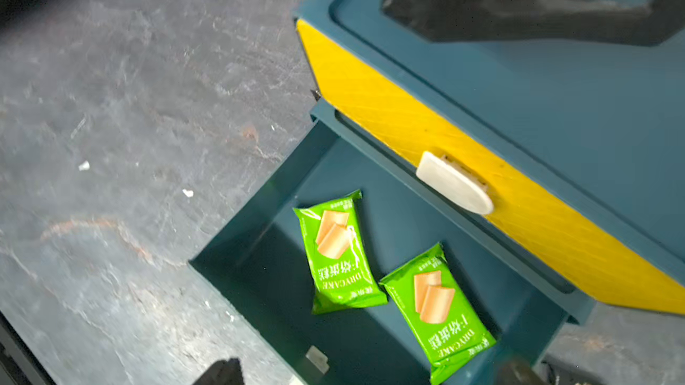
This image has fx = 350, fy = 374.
Which way must the green packet at column 422, row 287 move to reach the blue tray at column 665, row 137, left or right?
right
Which is it for the green packet at column 422, row 287 to reach the blue tray at column 665, row 137: farther from the camera, or closer to it?
closer
If the green packet at column 422, row 287 were slid to the blue tray at column 665, row 137, which way would it move in the image, down or up?
up
